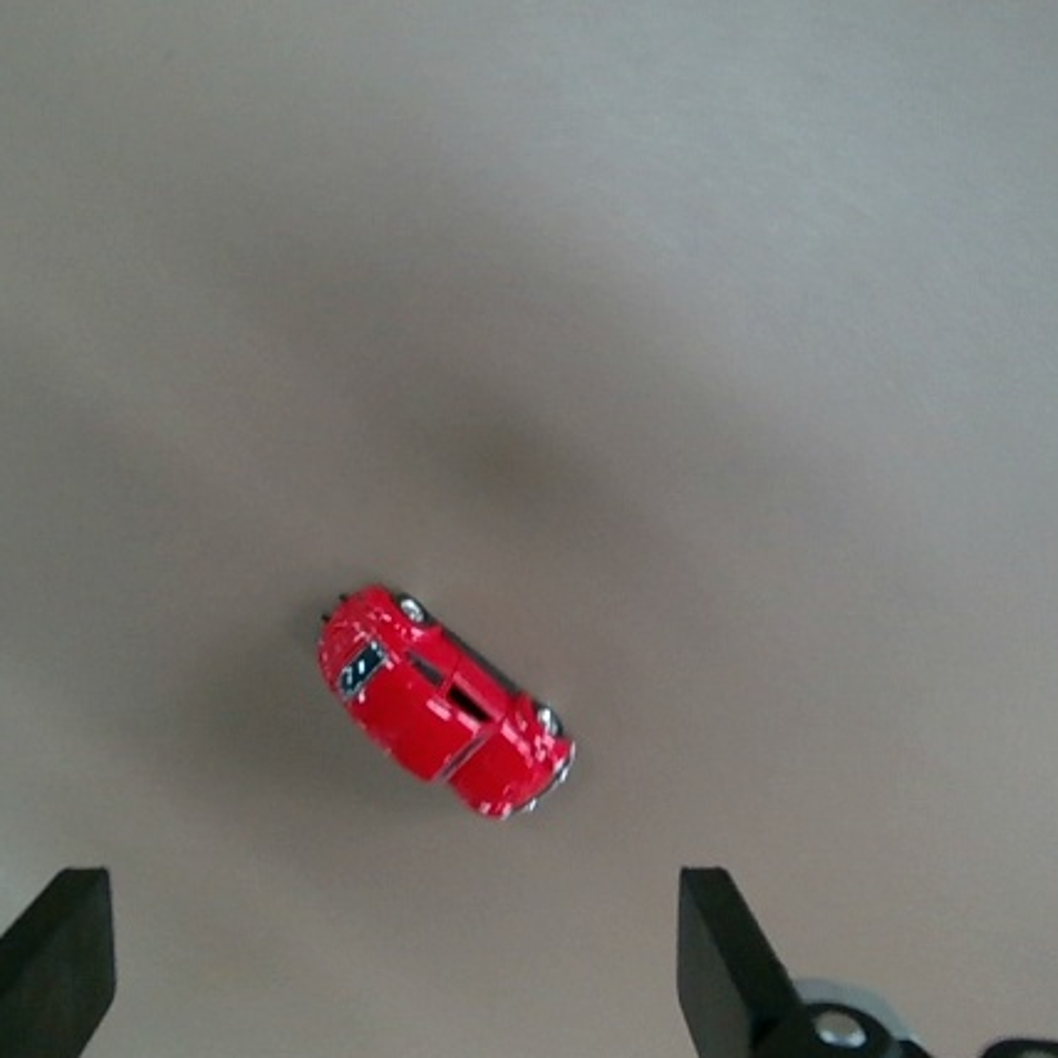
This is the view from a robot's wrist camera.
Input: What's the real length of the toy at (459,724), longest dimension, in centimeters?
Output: Approximately 10.4 cm.
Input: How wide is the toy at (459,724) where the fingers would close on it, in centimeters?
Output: Approximately 5.0 cm.
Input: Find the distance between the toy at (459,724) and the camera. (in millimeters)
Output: Approximately 343 mm.
